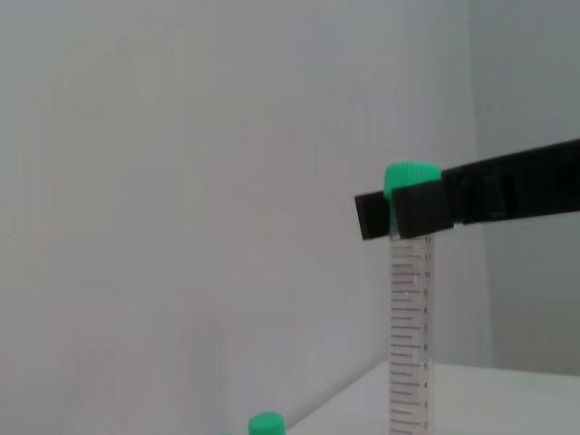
depth reading for the point at [102, 420] (meters) ... 0.371
the point at [209, 147] range from camera (meters) ... 0.445
the point at [542, 237] camera range (meters) ... 0.763
estimated depth of the point at [256, 195] (meters) ... 0.482
the point at [275, 188] distance to camera (meters) ... 0.502
the point at [281, 342] or the point at [546, 140] in front ... point at [281, 342]
line length the point at [275, 188] to the point at [256, 195] (meters) ... 0.027
